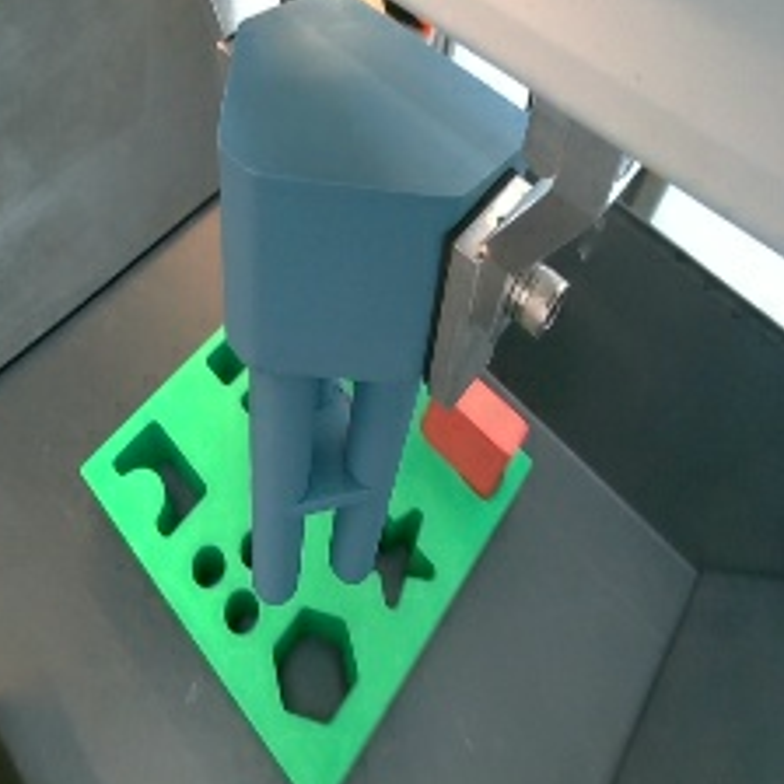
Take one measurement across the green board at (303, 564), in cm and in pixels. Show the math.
Actual size ≈ 24.0 cm
Edge pixels: (105, 444), (425, 638)
Size in pixels = √((425 − 105)² + (638 − 444)²) = 374 px
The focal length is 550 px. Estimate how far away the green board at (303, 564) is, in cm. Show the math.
Depth = focal length × actual size / size in pixels = 550 × 24.0 / 374 = 35.3 cm
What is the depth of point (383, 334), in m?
0.13
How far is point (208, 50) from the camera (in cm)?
55.3
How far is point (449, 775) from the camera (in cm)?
35.5
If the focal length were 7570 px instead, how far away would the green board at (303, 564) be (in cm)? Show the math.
Depth = focal length × actual size / size in pixels = 7570 × 24.0 / 374 = 485.8 cm
